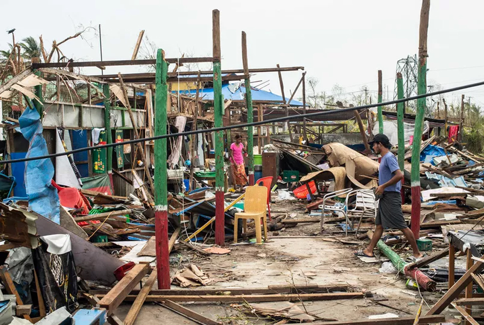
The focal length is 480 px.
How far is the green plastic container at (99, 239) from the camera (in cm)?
876.6
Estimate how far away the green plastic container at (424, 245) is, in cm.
865.6
